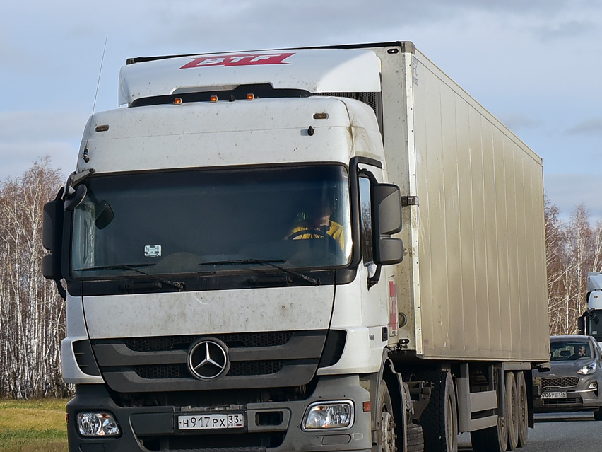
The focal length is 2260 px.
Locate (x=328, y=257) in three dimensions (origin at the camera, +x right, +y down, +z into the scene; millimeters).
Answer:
(213, 237, 17241)

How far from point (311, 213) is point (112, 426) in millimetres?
2249

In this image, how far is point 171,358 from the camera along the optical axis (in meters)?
17.3

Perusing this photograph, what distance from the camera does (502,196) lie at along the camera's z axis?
2930 cm

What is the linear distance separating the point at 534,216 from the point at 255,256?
58.6ft

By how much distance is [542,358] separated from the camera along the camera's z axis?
34.6 metres

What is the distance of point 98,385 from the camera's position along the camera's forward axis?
17665 millimetres

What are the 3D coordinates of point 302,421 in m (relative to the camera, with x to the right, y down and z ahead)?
(0.01, 1.48, 17.10)

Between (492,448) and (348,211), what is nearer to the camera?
(348,211)

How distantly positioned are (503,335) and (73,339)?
1145 cm

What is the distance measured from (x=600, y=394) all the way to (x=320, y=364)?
28.7m

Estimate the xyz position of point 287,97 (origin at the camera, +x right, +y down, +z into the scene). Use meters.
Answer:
(-0.11, -1.06, 18.79)

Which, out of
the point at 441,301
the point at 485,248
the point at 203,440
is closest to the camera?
the point at 203,440

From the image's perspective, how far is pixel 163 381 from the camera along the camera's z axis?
17.3 meters

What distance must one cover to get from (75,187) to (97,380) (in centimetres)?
156

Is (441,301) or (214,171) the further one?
(441,301)

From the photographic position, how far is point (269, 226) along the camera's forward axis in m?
17.4

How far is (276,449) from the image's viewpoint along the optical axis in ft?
56.0

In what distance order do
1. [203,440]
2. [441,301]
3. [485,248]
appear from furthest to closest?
[485,248] → [441,301] → [203,440]

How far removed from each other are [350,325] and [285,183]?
129 centimetres

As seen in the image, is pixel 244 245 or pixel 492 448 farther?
pixel 492 448

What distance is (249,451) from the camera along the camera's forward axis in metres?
17.1

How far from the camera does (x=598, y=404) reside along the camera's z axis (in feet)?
148
